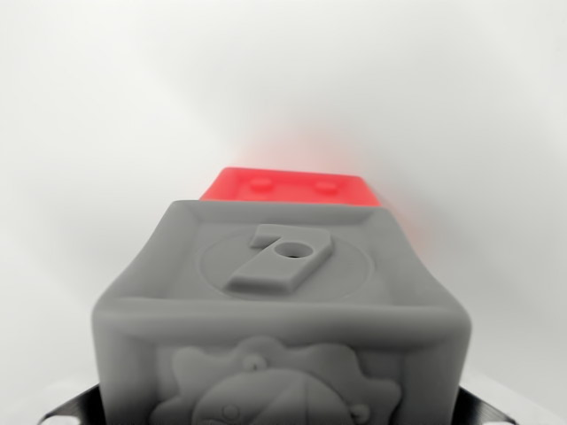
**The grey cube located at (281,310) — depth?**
Looks like 6.8 cm.

